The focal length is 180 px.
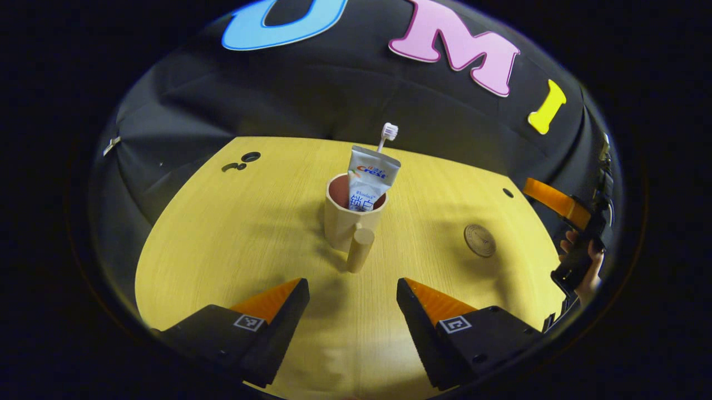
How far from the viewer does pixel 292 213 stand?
0.29m

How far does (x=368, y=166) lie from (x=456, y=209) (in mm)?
298

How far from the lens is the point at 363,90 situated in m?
0.33

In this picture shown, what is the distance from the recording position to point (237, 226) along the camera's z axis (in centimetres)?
24.3

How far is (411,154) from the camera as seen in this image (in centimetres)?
52.1

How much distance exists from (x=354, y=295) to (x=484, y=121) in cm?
54.8

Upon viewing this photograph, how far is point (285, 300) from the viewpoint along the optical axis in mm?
100

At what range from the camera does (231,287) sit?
171 millimetres

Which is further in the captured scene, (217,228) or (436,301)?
(217,228)

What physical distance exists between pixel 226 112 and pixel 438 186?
642 mm

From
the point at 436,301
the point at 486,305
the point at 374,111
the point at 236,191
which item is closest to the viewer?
the point at 436,301

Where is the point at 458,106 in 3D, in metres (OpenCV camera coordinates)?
(0.257, -0.277, 0.323)

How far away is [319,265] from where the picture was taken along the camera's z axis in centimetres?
22.7

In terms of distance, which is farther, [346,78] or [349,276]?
[346,78]

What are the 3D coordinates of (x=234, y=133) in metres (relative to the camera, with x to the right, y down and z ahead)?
(-0.387, -0.261, 0.432)

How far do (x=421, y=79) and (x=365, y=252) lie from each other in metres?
0.41

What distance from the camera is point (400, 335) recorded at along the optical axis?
0.16 metres

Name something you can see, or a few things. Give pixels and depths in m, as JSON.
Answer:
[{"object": "toothbrush", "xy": [388, 134], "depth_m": 0.191}, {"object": "cup", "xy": [350, 219], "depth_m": 0.193}]
